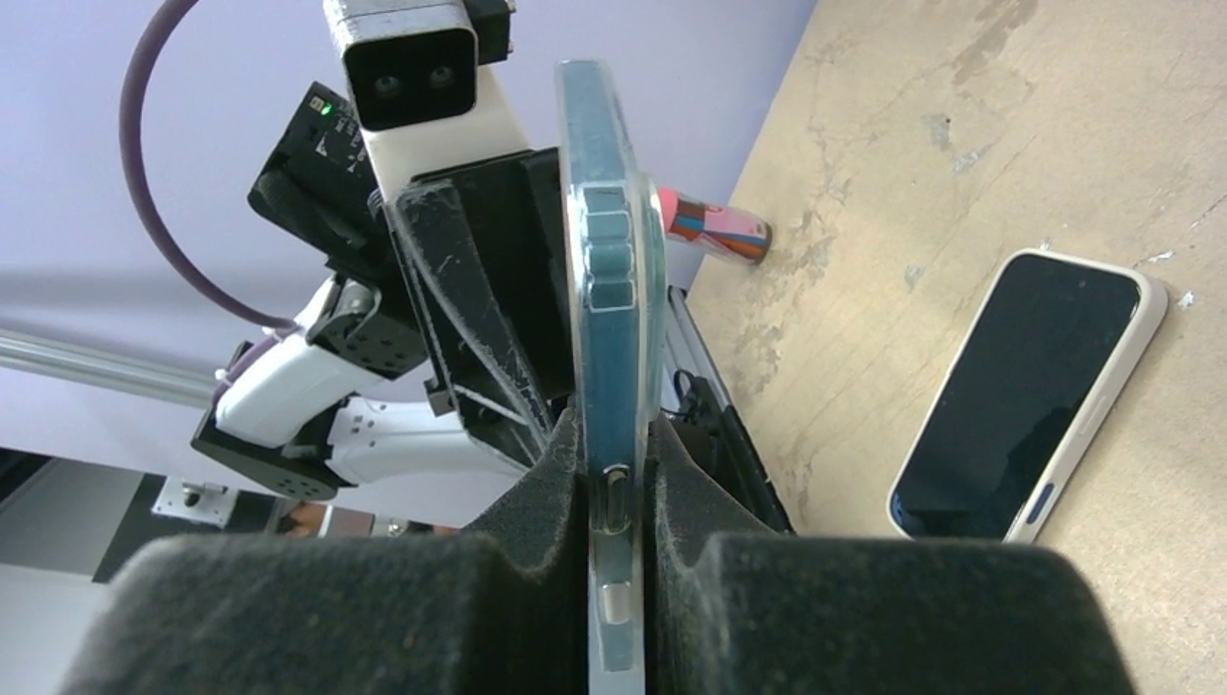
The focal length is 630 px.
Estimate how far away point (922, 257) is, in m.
0.370
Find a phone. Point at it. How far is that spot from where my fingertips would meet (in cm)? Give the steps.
Where the fingertips would meet: pixel (618, 422), depth ≈ 15.0 cm
Phone: pixel (1071, 310), depth ≈ 25.8 cm
Forward = object depth - fingertip depth = 25.8 - 15.0 = 10.8 cm
Right of the fingertips ≈ 18.7 cm
Down from the fingertips ≈ -3.5 cm
Straight-line distance = √(forward² + right² + down²) = √(10.8² + 18.7² + (-3.5)²) = 21.9 cm
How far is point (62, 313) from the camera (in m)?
0.708
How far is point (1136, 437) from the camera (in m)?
0.233
